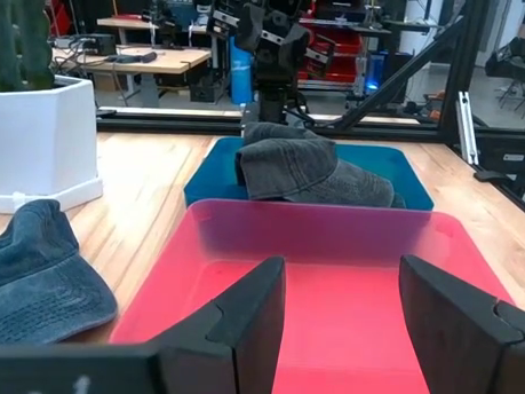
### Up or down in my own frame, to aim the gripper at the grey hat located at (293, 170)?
For pointing at the grey hat located at (293, 170), the required vertical shift in the gripper's frame is down.

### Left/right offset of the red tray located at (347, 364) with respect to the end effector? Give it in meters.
Close to 0.017 meters to the right.

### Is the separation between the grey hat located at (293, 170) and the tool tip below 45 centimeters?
Yes

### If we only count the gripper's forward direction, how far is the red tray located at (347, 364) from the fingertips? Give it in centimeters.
Roughly 12.5 centimeters ahead of the tips.

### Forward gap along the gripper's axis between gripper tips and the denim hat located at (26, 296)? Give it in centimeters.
13.5 centimeters.

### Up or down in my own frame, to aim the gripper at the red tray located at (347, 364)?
For pointing at the red tray located at (347, 364), the required vertical shift in gripper coordinates is down.

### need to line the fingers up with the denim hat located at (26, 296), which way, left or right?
Left for the denim hat located at (26, 296).

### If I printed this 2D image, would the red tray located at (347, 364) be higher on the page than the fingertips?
No.

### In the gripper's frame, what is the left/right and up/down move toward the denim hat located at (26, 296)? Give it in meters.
Go 0.220 meters to the left and 0.097 meters down.

